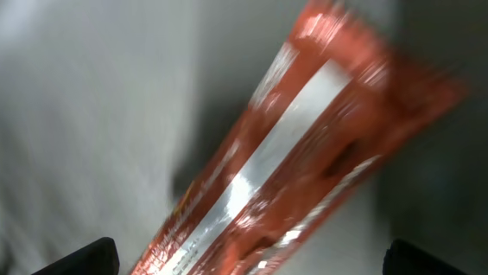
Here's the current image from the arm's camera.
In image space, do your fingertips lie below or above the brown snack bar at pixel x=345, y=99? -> Below.
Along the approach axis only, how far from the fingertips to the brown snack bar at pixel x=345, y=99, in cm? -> Roughly 1.8 centimeters.
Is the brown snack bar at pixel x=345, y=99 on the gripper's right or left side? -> Right.
